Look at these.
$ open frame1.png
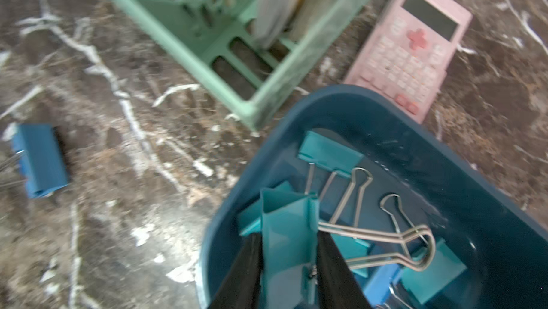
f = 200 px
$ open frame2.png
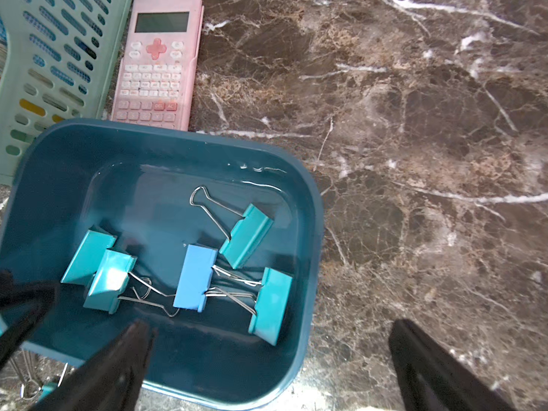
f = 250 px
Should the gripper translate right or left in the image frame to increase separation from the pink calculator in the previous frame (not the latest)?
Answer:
left
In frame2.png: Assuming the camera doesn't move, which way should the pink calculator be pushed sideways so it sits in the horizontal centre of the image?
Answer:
right
